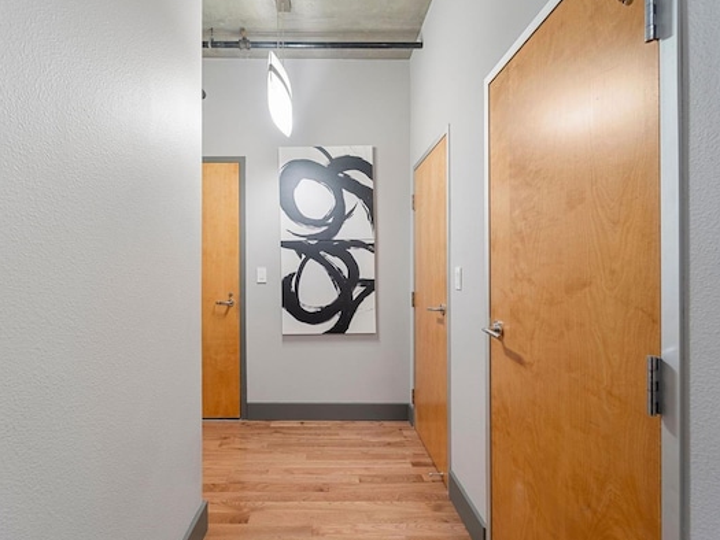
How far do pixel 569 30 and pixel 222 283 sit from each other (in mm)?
2694

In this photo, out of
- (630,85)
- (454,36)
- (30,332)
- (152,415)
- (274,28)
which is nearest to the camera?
(30,332)

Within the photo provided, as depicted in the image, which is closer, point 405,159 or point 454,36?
point 454,36

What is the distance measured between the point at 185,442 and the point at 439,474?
1415 millimetres

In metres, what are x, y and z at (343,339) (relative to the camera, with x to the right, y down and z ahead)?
(-0.13, 0.54, 3.21)

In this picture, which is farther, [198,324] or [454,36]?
[454,36]

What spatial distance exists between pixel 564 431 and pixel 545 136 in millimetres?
819

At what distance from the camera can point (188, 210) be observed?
160 centimetres

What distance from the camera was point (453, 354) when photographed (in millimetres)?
2118

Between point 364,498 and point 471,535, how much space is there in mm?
540

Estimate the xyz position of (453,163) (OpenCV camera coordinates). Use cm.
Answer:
(46, -53, 209)

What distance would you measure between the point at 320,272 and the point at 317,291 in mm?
149

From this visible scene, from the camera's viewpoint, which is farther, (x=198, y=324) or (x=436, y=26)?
(x=436, y=26)

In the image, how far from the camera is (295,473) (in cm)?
234

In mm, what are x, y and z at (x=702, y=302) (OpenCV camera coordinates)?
(585, 55, 743)

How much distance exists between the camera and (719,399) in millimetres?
720

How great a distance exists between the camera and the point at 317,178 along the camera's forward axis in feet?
10.3

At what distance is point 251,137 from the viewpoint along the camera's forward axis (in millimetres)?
3145

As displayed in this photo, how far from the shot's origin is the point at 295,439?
281 cm

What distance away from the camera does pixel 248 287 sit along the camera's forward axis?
10.4 feet

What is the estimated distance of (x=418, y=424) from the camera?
2883mm

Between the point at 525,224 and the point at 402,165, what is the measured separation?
200 cm

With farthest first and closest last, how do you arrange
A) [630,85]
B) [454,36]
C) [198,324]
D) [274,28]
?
[274,28] > [454,36] > [198,324] > [630,85]
